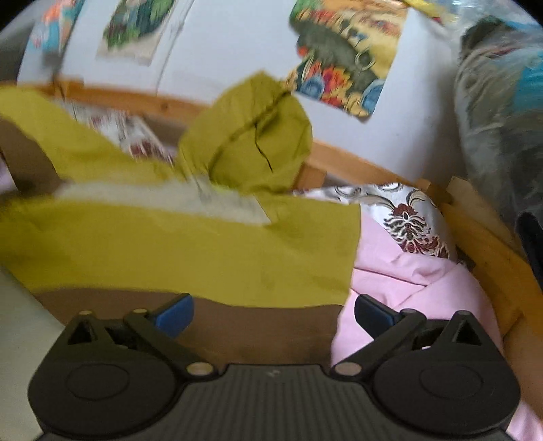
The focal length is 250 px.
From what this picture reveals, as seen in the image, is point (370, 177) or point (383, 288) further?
point (370, 177)

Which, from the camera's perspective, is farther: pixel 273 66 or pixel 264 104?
pixel 273 66

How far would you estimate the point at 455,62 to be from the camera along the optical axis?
389mm

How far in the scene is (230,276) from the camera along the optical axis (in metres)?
0.26

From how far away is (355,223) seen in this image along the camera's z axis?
0.954 ft

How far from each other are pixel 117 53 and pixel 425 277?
2.947ft

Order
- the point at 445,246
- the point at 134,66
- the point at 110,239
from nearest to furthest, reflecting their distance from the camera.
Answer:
the point at 110,239
the point at 445,246
the point at 134,66

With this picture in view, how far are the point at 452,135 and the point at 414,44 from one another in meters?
0.24

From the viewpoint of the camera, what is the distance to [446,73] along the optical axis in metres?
0.41

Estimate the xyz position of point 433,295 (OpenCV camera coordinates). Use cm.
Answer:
(18.1, 6.9, 24.0)

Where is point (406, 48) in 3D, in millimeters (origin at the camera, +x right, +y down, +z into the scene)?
(312, -441, 410)

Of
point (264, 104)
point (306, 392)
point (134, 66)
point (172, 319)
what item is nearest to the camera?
point (306, 392)

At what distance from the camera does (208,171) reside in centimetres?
41.9

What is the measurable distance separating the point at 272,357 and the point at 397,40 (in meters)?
0.67

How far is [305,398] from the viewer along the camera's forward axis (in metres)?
0.04

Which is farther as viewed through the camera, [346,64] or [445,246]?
[346,64]

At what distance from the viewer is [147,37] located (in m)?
0.47

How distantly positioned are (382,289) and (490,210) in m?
0.27

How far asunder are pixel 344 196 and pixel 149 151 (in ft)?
1.36

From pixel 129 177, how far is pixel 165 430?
1.429 feet

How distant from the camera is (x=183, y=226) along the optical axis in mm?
282

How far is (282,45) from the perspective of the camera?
0.46 metres

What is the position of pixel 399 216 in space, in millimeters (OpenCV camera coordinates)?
(182, -27, 336)
